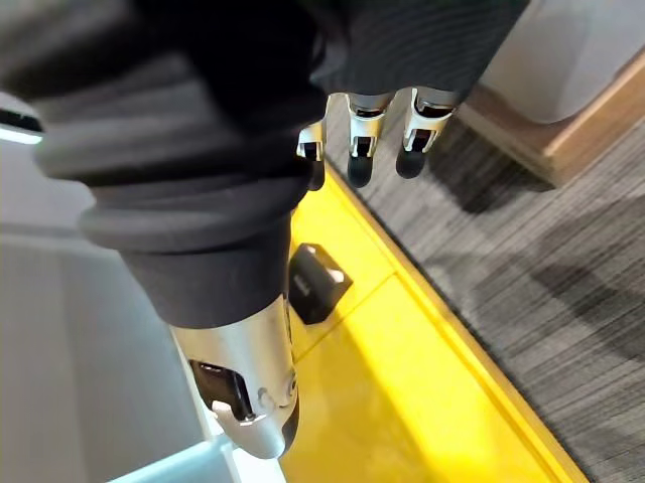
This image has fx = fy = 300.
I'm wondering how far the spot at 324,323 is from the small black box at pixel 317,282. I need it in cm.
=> A string stretched from the small black box at pixel 317,282 to the spot at 324,323 would measure 7.5 centimeters.
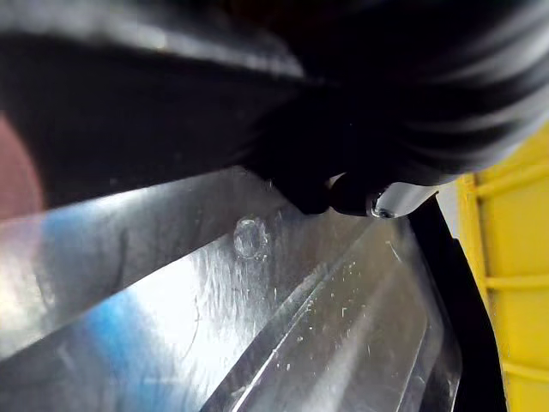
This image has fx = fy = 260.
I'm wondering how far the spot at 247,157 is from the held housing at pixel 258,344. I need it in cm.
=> A string stretched from the held housing at pixel 258,344 to the spot at 247,157 would measure 5.5 centimeters.
